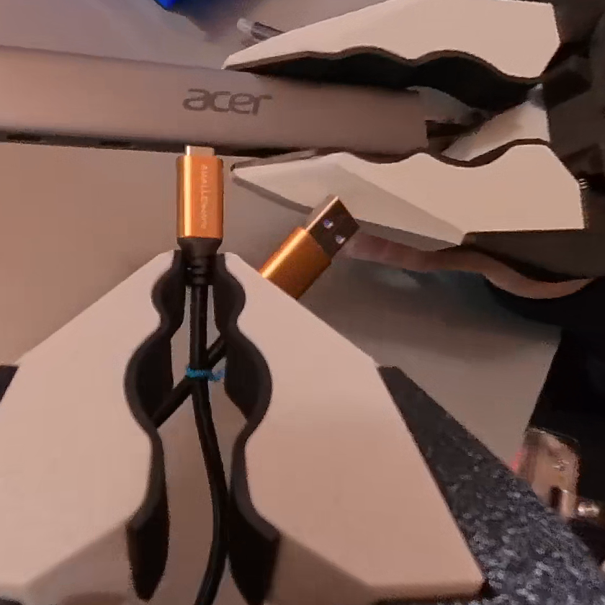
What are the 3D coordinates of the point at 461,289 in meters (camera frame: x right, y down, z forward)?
(0.073, -0.006, 0.303)

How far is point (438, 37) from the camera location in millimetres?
170

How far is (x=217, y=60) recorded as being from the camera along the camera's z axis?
29.6cm

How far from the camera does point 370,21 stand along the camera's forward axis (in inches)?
6.39

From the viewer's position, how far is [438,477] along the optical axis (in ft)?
0.265

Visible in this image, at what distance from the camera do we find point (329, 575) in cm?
6.6

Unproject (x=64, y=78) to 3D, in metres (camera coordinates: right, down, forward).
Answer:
(-0.056, -0.052, 0.128)

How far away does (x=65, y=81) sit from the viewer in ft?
0.420

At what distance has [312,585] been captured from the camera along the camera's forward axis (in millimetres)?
68

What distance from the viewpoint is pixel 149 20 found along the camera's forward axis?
0.290 metres

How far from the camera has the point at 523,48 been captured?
0.182 metres

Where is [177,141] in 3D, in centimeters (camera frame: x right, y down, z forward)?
(-3.2, -4.0, 14.1)
